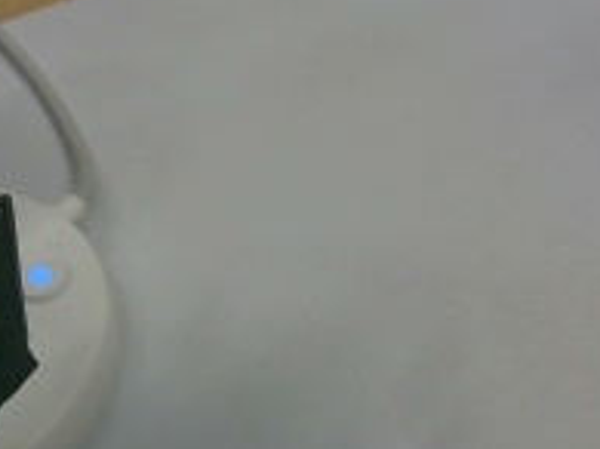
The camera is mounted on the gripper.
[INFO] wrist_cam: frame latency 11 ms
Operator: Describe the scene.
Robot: A plain, light grey surface fills most of the view. At the left edge is a rounded whitish device with a glowing blue light and a cable or tube curving up from it, partly covered by a dark angular shape. A bit of tan shows in the top left corner.
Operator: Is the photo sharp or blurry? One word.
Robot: Blurry
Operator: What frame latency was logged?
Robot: 11 ms
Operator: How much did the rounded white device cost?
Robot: The photo can't tell me what the device cost.
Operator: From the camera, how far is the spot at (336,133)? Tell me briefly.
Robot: Maybe 30.2 cm.
